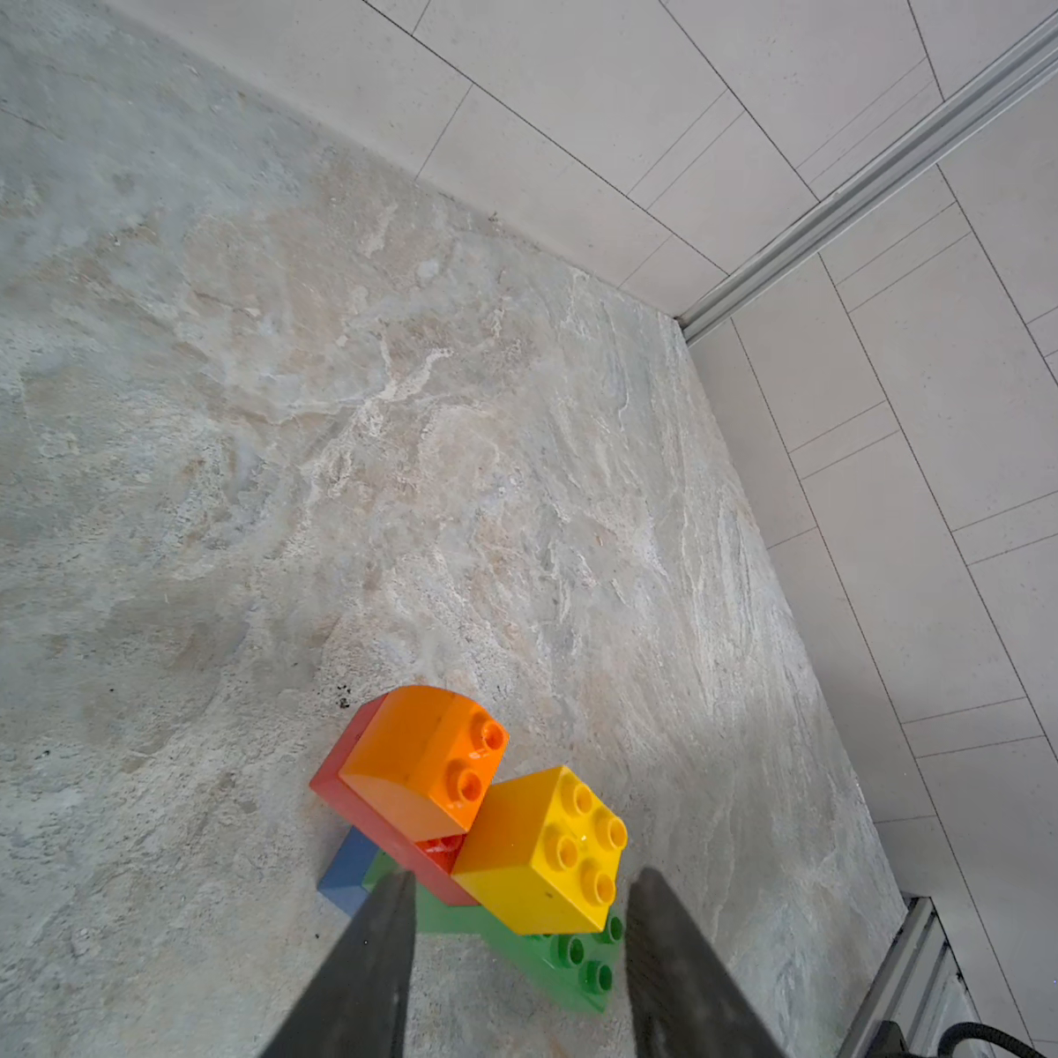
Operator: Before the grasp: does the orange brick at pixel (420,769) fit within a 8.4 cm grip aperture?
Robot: yes
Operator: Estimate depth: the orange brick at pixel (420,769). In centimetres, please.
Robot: ~16.0 cm
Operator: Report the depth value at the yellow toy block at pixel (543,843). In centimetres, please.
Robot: ~16.3 cm
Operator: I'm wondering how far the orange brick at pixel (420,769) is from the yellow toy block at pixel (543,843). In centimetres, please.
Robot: ~3.9 cm
